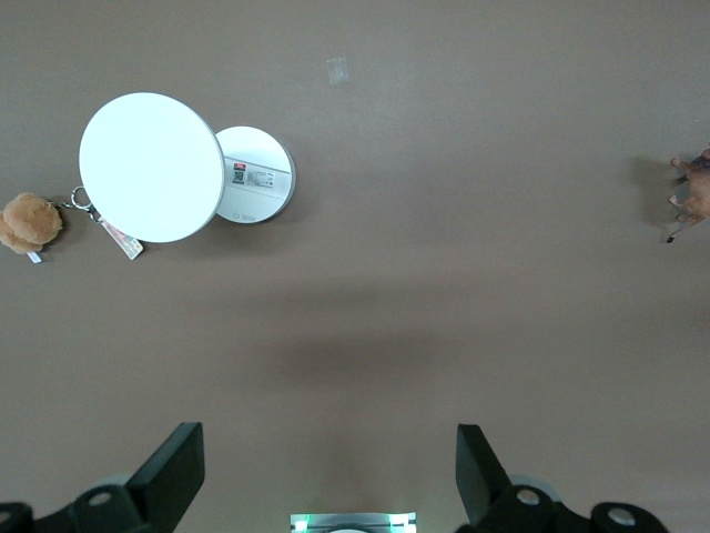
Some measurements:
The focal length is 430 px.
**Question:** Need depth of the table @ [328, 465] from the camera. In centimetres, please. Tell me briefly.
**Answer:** Maybe 64.5 centimetres.

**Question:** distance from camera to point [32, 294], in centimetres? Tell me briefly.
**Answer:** 58.7 centimetres from the camera.

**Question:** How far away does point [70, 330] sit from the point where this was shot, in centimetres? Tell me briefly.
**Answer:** About 59.8 centimetres from the camera.

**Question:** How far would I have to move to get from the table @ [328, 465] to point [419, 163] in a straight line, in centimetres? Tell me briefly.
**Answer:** 45.8 centimetres or so.

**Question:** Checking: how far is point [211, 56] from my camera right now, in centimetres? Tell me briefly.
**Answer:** Maybe 52.7 centimetres.

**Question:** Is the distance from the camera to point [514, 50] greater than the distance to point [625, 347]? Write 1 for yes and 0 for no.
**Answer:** 0

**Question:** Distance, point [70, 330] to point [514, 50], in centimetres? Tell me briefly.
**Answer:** About 69.9 centimetres apart.

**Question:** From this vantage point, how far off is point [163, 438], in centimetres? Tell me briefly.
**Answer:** 63.3 centimetres, roughly.

